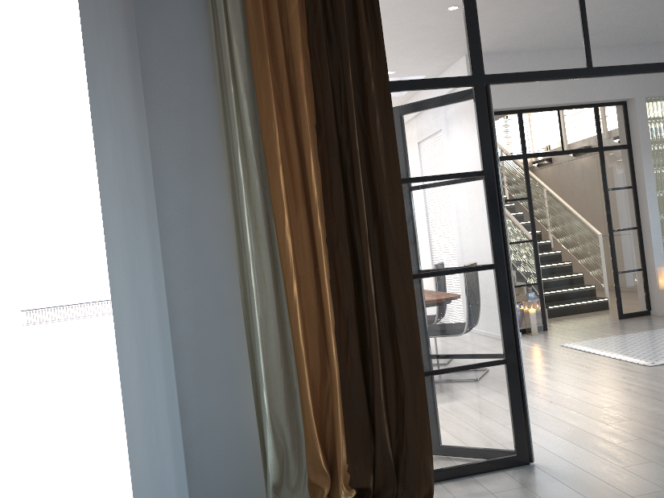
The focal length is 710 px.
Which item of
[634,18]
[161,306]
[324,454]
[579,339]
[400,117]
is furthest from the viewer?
[579,339]

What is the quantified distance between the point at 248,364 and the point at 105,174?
6.26 feet

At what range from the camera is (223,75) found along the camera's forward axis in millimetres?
3394

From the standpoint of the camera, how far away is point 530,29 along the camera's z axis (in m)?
3.94

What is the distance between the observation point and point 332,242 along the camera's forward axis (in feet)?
11.2

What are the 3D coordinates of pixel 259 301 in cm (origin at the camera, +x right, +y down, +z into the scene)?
(-34, 25, 337)

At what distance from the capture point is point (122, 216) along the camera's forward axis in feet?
6.27

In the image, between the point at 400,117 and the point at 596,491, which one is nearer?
the point at 596,491

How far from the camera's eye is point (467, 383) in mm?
3837

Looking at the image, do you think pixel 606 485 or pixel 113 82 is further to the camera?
pixel 606 485

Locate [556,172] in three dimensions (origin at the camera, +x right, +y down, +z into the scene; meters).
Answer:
(4.34, -1.48, 13.65)

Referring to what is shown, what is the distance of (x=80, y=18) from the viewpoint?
5.05 feet

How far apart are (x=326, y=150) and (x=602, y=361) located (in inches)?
162

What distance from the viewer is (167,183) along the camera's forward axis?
3.37 metres

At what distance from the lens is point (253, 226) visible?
3.38m

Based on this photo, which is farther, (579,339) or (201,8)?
(579,339)

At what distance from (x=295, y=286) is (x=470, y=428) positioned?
1308 millimetres

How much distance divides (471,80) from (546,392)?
2747mm

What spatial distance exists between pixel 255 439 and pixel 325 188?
1243 millimetres

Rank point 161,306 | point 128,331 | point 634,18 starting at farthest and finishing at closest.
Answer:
point 634,18 > point 161,306 > point 128,331

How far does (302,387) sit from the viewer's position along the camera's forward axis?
3.31 m

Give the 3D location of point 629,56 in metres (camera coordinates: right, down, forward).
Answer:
(1.71, -1.11, 4.04)

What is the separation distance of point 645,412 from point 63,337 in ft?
45.9
